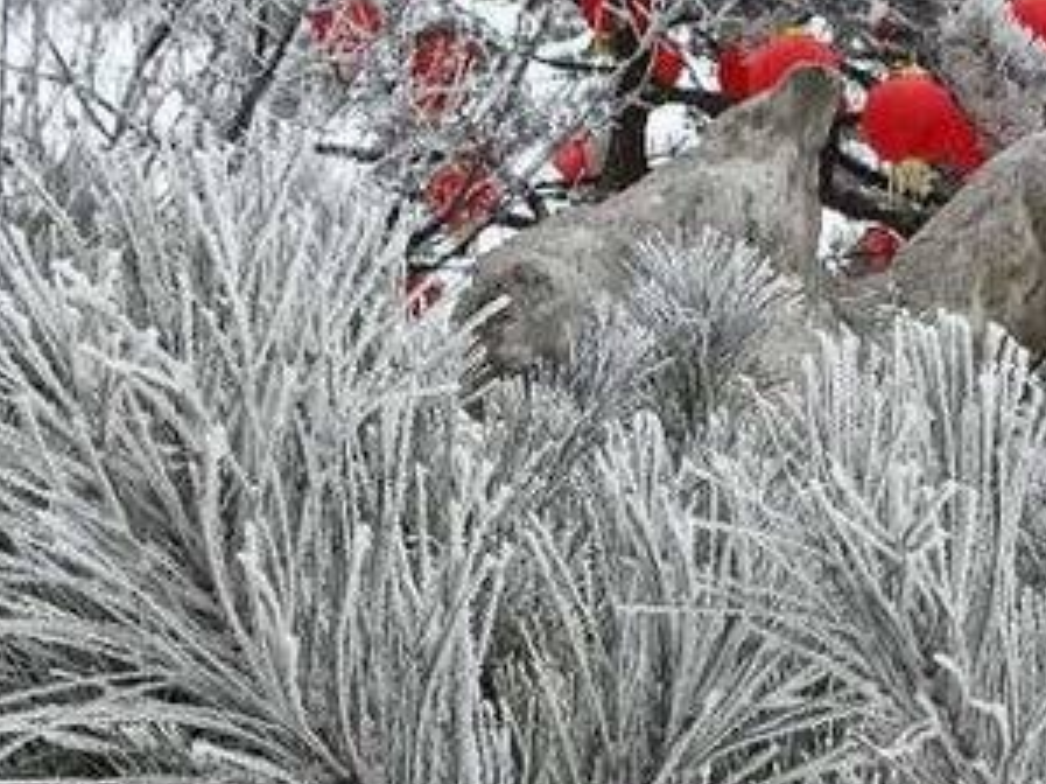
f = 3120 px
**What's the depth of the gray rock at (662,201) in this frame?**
431.5cm.

